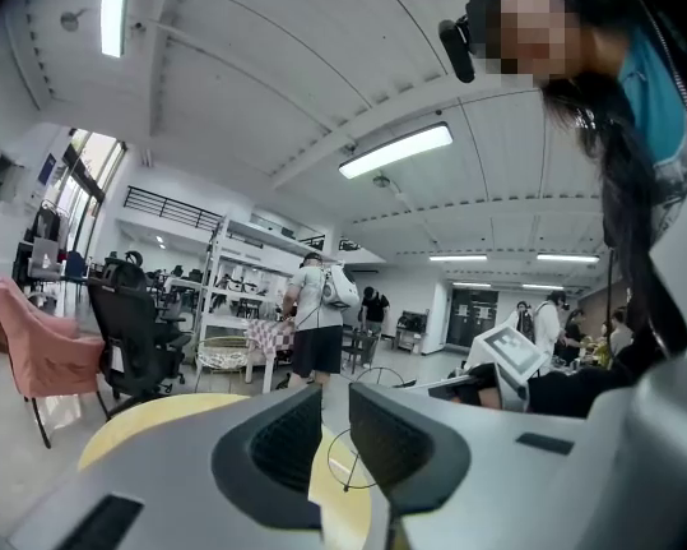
Input: If I'm looking through this camera, how far away is the point at (205, 377)?
Output: 1.63 meters.
Input: what is distance between the point at (205, 377) and the point at (483, 357)
Output: 2.43 meters.
Input: How far from the camera would you say the point at (342, 197) is?
Output: 3.13 meters.
